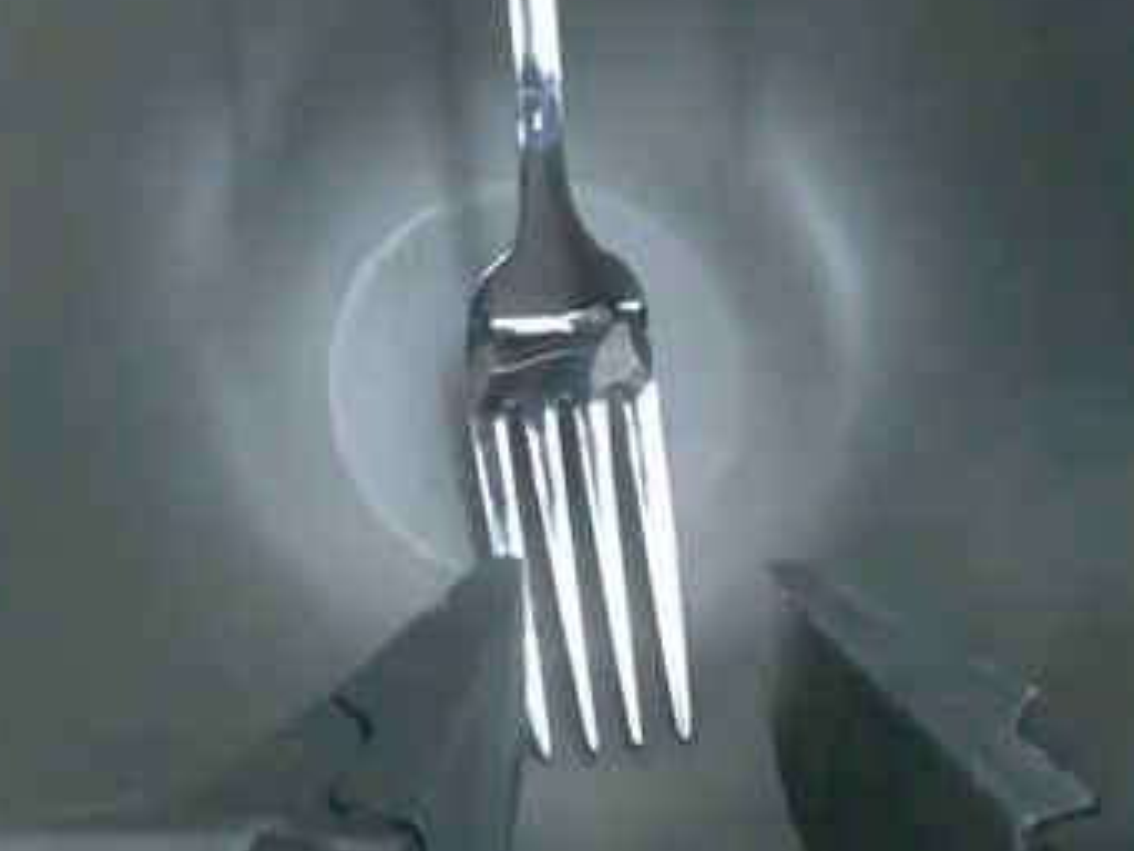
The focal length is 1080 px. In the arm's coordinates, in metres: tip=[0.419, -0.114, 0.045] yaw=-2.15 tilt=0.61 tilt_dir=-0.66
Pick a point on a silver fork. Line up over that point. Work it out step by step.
Silver fork: at (560, 447)
Where the gripper would land: (598, 629)
Gap right in the image ≈ -0.006 m
Gap up in the image ≈ 0.026 m
Image right, in the arm's axes = (cos(yaw), sin(yaw)) = (cos(-2.15), sin(-2.15)) = (-0.547, -0.837)
Image up, in the arm's axes = (-sin(yaw), cos(yaw)) = (0.837, -0.547)
Move = gap right * image right + gap up * image up = -0.006 * (-0.547, -0.837) + 0.026 * (0.837, -0.547) = (0.025, -0.009) m
Target = tip + move = (0.419, -0.114) + (0.025, -0.009) = (0.444, -0.123) m
Length of the move = sqrt(0.025^2 + (-0.009)^2) = 0.027 m
Lined up to begin with (within 0.02 m)? 0.027 >= 0.02, so no
